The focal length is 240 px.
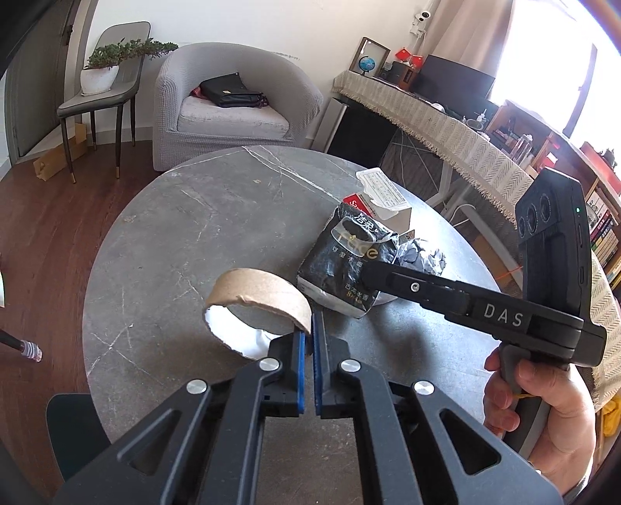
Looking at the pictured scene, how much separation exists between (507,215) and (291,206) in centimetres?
79.0

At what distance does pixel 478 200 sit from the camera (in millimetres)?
925

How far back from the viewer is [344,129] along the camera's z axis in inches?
54.10

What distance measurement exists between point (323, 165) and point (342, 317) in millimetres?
245

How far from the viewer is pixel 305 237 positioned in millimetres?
213

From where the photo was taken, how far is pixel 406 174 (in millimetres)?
1497

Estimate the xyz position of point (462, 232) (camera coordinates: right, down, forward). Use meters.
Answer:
(0.785, -0.127, 1.034)

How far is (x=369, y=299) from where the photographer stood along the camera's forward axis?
0.151m

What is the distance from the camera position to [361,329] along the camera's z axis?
0.167 metres

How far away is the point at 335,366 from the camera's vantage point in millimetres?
82

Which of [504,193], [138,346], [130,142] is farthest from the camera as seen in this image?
[130,142]

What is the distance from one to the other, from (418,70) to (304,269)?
1878mm

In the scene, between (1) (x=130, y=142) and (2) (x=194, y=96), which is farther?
(1) (x=130, y=142)

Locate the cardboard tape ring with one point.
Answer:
(258, 297)

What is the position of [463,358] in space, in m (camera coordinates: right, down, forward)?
(0.148, 0.096, 0.178)

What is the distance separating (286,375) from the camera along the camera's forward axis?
7.9cm

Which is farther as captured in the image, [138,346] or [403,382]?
[403,382]

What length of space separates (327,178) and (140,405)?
0.314 m
